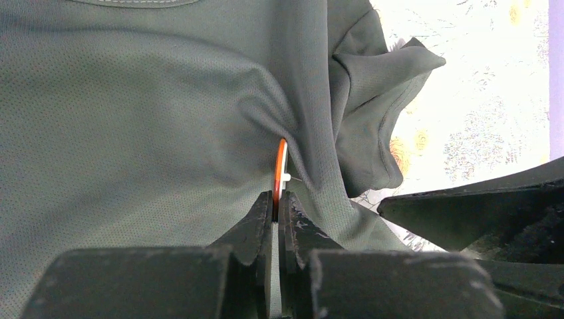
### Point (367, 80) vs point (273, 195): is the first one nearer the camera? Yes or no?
no

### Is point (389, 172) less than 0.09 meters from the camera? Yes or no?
no

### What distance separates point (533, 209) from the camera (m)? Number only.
0.13

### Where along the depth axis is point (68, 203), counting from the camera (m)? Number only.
0.13

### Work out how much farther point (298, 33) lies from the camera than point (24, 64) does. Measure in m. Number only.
0.04

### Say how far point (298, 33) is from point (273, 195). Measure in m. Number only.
0.09

